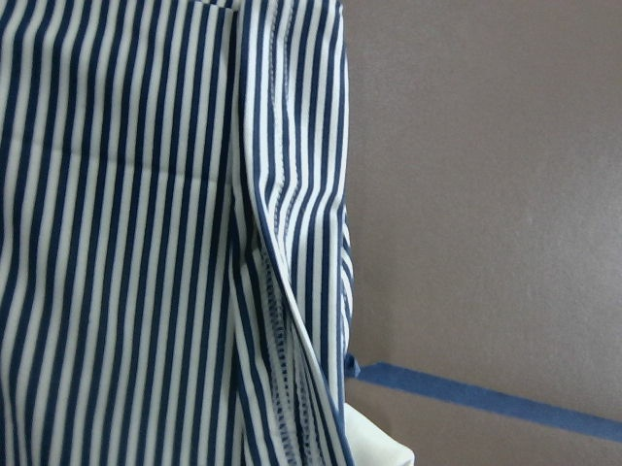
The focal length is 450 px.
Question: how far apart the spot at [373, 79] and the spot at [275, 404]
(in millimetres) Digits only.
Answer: 147

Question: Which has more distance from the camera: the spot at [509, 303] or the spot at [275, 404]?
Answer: spot at [509, 303]

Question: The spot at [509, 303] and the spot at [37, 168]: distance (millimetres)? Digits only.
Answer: 209

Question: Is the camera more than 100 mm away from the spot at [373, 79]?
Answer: Yep.

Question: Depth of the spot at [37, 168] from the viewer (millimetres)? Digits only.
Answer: 163

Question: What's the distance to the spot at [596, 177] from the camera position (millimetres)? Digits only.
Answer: 240

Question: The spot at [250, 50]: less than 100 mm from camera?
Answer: Nope.

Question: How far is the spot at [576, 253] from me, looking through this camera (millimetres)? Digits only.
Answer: 231

